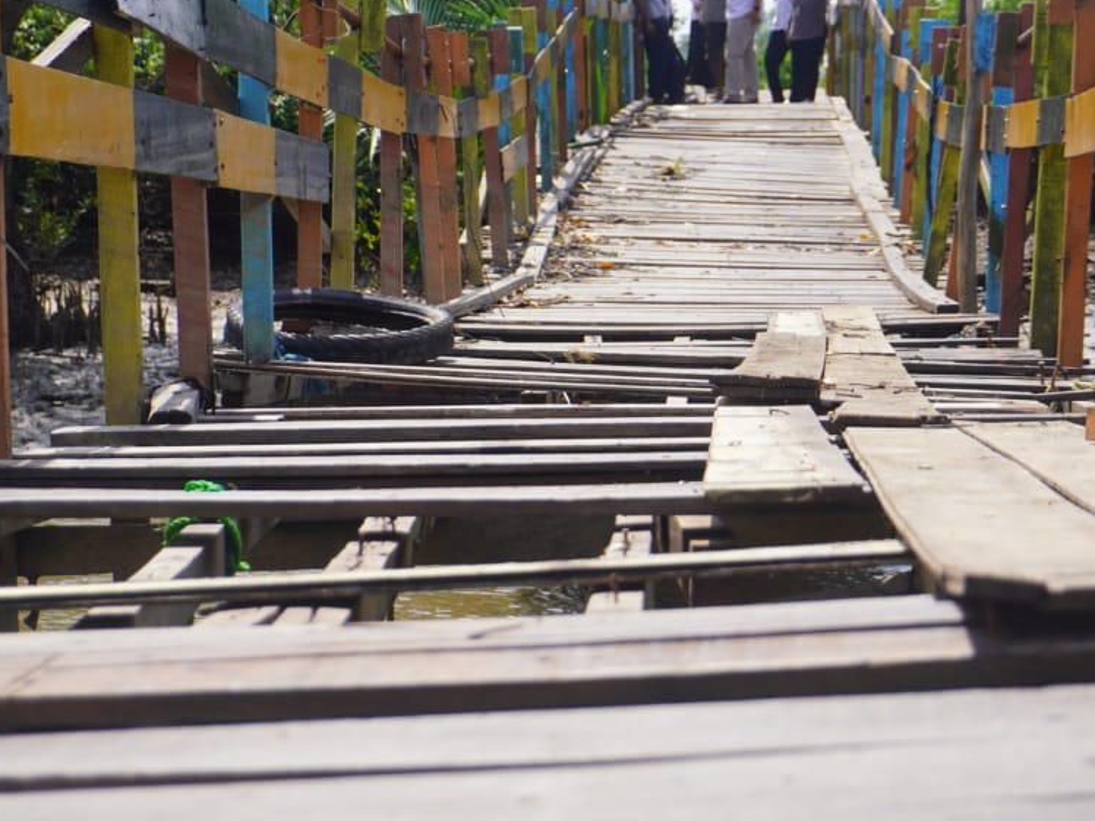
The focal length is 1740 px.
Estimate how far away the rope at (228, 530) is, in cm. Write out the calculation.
Opposite edges: (227, 485), (227, 573)
True size ≈ 14.5 cm
Size in the image = 573 − 485 = 88 px
Depth = focal length × true size ÷ size in the image = 1740 × 14.5 ÷ 88 = 286.7 cm
